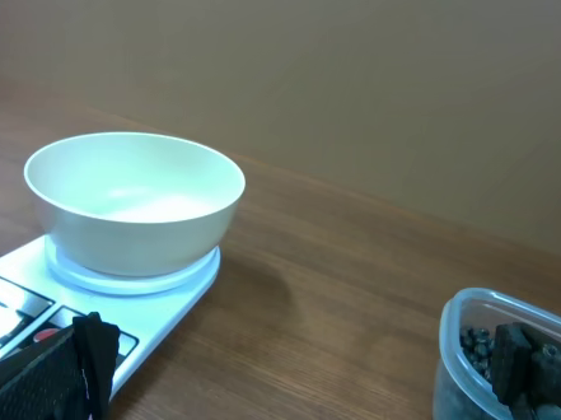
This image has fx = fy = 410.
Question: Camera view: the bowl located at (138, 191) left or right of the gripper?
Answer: left

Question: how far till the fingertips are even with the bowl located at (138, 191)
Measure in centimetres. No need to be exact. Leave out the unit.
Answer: 29

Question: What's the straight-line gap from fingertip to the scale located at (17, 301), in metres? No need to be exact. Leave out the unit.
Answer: 0.29

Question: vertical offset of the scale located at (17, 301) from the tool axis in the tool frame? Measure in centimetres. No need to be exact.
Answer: 12 down

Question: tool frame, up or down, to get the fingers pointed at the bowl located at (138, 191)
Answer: down

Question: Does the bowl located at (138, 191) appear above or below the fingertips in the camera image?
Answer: above

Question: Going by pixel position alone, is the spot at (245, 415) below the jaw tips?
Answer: yes

